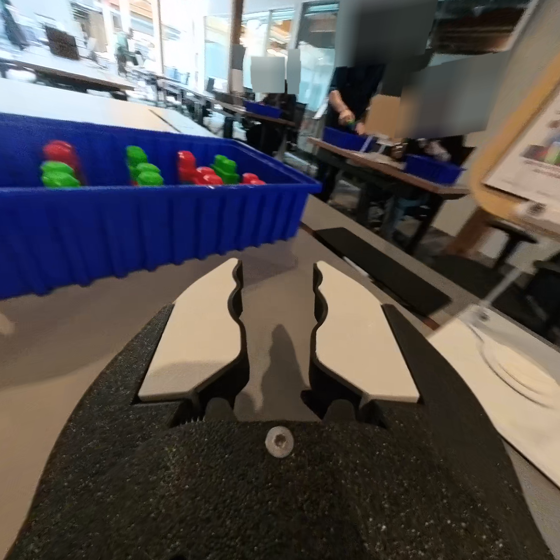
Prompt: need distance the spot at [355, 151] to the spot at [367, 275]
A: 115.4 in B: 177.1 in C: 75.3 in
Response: C: 75.3 in

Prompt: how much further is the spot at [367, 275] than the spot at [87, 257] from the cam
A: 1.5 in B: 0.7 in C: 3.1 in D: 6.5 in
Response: D: 6.5 in

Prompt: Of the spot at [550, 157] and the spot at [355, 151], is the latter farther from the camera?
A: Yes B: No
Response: A: Yes

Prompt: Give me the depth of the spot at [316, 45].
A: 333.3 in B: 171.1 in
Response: B: 171.1 in

